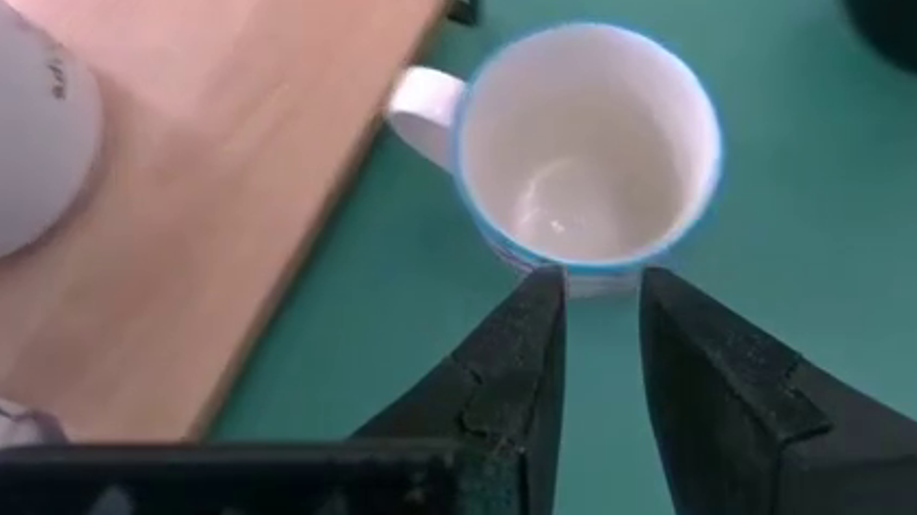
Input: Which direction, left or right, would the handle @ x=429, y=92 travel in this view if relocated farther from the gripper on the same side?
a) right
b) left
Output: b)
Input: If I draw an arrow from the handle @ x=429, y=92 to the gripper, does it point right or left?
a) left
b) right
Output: b)
